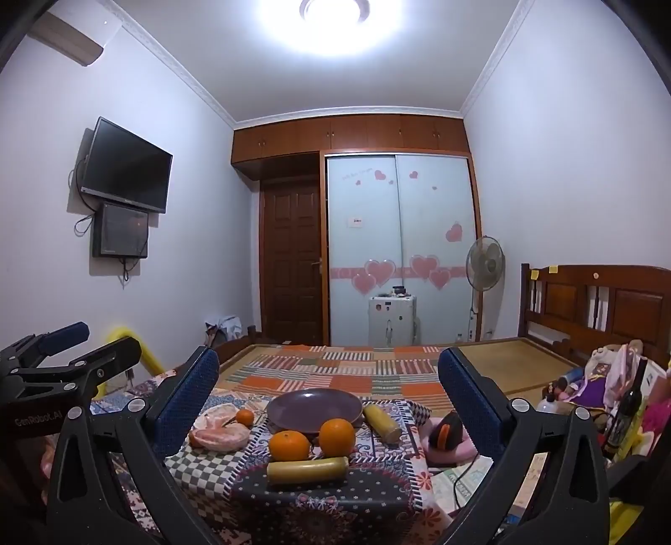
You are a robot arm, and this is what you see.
- measured depth of the spot at <446, 474>: 1.4 feet.
- nearest to cam (the spot at <373, 341>|the spot at <365, 278>): The spot at <373, 341>.
- depth reading for the spot at <246, 203>: 9.9 feet.
- the spot at <500, 223> camera depth: 5.9 feet.
